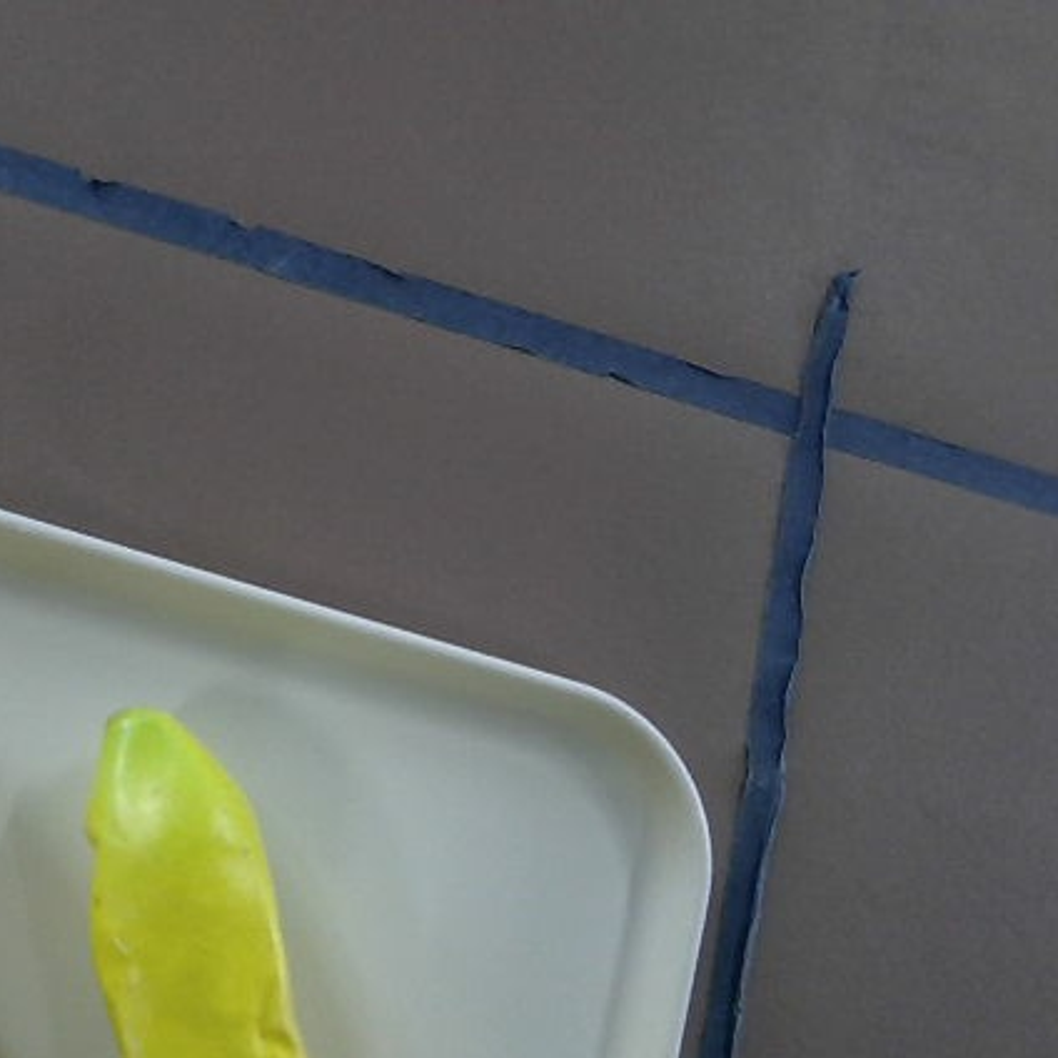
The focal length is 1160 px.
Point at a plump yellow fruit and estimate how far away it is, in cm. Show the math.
Pixel: (190, 959)
Edges: (100, 982), (280, 943)
Span in the image = √((280 - 100)² + (982 - 943)²) = 184 px
Physical span ≈ 2.9 cm
Depth = focal length · physical span / span in the image = 1160 · 2.9 / 184 = 18.3 cm
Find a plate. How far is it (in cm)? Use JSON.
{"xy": [490, 834], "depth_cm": 22.9}
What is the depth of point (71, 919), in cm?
21.1
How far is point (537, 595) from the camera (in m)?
0.242
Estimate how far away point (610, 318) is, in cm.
25.7
